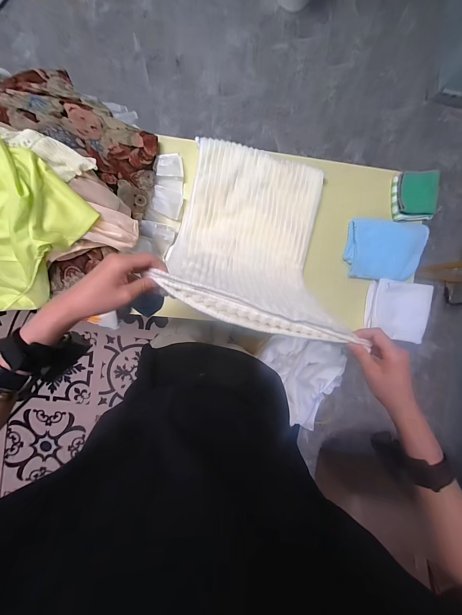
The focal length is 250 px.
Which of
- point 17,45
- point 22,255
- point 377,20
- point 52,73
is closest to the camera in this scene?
point 22,255

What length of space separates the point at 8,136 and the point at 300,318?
0.603 metres

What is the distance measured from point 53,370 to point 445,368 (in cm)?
211.9

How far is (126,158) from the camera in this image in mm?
632

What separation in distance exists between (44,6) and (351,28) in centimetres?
172.4

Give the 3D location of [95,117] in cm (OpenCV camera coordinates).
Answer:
(-31.5, -44.2, 58.4)

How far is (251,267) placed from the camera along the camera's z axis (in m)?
0.680

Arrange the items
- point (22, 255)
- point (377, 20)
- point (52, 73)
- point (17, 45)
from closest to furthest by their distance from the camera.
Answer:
point (22, 255) → point (52, 73) → point (17, 45) → point (377, 20)

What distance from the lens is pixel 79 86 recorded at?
51.26 inches

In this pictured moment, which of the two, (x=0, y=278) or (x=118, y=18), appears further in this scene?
(x=118, y=18)

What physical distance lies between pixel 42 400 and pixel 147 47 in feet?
6.715

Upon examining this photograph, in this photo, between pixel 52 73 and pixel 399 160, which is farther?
pixel 399 160

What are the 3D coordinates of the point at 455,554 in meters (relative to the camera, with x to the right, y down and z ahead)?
(0.283, 0.312, 0.318)

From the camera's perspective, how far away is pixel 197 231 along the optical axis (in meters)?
0.681

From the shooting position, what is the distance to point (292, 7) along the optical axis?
1475mm

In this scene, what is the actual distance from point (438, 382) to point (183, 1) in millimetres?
2781

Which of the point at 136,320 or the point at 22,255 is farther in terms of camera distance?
the point at 136,320

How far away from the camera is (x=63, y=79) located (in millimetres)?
636

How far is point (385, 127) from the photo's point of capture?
5.003ft

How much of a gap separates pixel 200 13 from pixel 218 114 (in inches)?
22.12

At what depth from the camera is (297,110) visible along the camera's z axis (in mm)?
1529

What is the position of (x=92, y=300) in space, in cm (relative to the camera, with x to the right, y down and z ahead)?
(-17.3, -0.9, 31.4)

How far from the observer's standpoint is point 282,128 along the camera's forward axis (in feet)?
5.003
